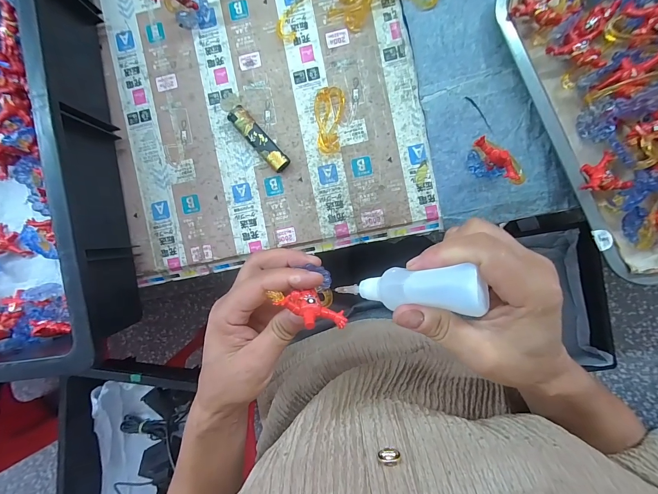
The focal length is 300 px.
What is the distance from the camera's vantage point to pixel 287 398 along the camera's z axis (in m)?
0.348

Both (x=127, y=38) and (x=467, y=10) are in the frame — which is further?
(x=127, y=38)

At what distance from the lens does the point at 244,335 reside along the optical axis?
229 millimetres

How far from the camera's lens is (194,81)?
33.0 cm

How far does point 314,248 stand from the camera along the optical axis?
0.335m

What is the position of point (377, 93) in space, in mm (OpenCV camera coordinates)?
(50, -159, 315)

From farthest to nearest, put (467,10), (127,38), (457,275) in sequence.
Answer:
(127,38) > (467,10) > (457,275)

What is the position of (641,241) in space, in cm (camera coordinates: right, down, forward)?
(28.9, -0.5, 28.0)

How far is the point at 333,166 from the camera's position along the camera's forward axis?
322 millimetres

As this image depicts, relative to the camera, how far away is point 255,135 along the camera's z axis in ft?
1.033

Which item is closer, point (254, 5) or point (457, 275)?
point (457, 275)

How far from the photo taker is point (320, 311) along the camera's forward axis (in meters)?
0.213

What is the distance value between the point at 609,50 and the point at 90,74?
50.6 centimetres

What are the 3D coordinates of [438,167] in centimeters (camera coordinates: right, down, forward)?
(11.2, -8.1, 31.0)

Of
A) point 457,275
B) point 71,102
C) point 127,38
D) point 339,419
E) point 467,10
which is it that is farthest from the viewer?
point 127,38

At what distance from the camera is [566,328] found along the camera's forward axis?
3.192 feet

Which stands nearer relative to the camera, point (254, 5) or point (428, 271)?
point (428, 271)

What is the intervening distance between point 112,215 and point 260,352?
22.4 centimetres

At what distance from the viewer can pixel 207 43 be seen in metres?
0.326

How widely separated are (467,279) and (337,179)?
0.193 meters

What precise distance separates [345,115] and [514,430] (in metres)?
0.306

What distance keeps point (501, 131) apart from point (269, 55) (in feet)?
0.830

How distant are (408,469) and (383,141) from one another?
281 millimetres
